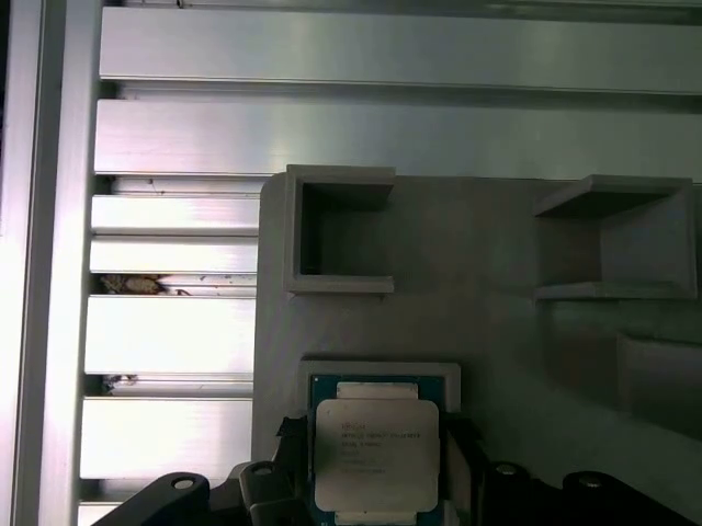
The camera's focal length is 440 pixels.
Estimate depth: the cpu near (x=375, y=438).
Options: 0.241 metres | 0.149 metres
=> 0.149 metres
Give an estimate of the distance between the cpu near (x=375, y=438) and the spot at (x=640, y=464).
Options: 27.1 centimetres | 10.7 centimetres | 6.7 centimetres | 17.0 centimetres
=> 10.7 centimetres
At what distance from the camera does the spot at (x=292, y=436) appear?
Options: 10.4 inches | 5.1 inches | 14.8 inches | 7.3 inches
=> 5.1 inches
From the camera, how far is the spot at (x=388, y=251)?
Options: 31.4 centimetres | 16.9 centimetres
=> 16.9 centimetres
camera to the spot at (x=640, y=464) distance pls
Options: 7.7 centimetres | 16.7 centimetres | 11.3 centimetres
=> 16.7 centimetres
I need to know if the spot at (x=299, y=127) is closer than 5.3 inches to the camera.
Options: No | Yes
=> No
